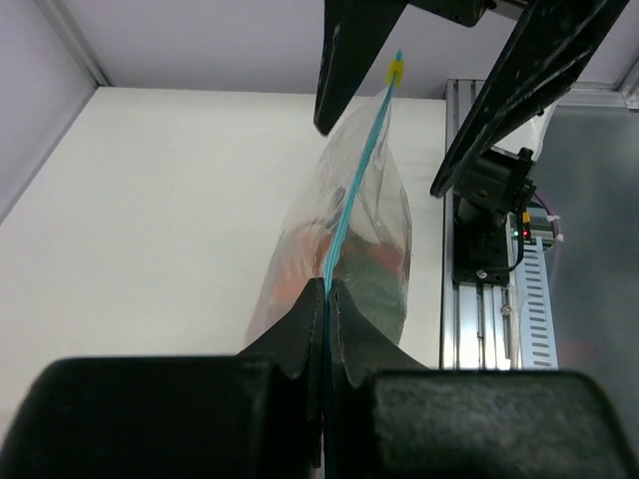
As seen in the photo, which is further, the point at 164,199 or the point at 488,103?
the point at 164,199

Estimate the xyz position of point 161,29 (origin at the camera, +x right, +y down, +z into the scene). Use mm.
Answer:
(-302, -389, 713)

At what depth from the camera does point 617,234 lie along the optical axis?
523mm

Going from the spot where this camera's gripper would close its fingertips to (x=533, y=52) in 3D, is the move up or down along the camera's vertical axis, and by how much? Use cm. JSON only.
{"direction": "up", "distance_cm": 8.0}

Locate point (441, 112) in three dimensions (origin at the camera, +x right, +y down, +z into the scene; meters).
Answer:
(0.204, -0.223, 0.677)

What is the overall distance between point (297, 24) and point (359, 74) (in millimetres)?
562

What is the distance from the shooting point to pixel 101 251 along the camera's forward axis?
587 mm

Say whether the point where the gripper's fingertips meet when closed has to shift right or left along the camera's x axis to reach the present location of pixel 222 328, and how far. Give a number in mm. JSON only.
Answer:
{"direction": "left", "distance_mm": 134}

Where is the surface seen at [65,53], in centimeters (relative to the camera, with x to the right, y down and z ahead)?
(-50.6, -36.4, 75.2)

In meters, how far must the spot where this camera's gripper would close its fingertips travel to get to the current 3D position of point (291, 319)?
0.047

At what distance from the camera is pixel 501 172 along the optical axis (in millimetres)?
422

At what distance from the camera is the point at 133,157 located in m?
0.688

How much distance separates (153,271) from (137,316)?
6.8 centimetres

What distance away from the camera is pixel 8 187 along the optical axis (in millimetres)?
664

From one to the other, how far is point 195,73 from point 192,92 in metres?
0.047

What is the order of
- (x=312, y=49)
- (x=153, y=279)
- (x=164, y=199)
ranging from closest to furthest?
1. (x=153, y=279)
2. (x=164, y=199)
3. (x=312, y=49)

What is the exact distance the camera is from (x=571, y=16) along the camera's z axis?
11.6cm

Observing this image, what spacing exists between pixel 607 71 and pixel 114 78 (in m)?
0.947

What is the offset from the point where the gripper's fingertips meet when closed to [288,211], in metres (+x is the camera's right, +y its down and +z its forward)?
(-0.056, -0.063, 0.444)

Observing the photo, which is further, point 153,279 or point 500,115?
point 153,279

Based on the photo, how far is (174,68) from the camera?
2.566 feet

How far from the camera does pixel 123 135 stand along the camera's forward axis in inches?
28.40

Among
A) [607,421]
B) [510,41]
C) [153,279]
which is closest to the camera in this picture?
[607,421]

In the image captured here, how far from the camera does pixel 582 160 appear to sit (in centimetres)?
59.4

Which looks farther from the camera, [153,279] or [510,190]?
[153,279]

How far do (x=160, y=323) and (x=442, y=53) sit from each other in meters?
0.627

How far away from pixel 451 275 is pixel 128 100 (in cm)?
70.1
